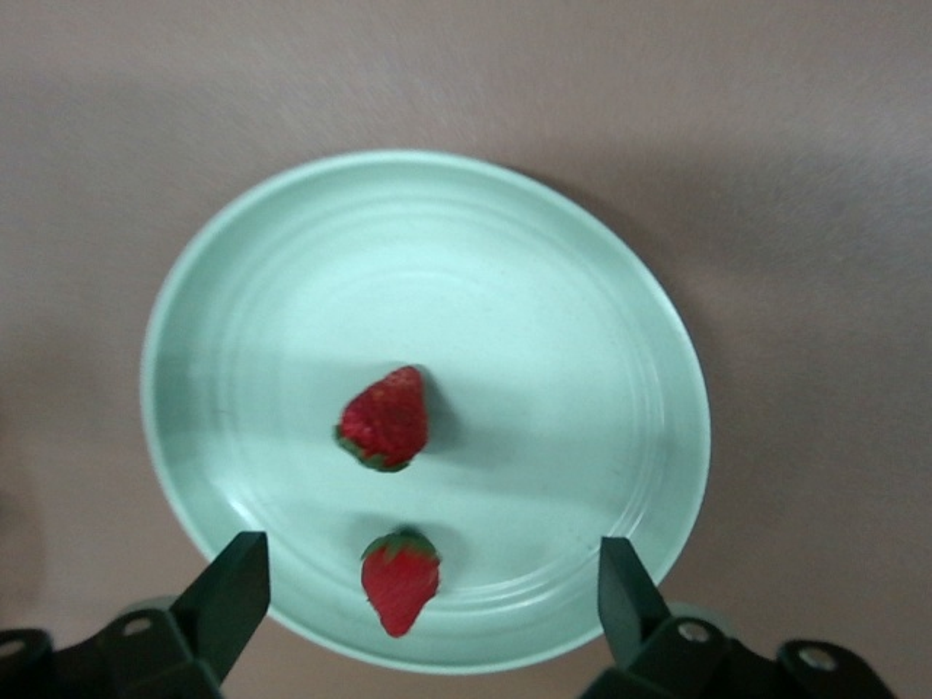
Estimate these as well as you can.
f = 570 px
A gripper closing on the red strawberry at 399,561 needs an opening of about 3.0 centimetres.
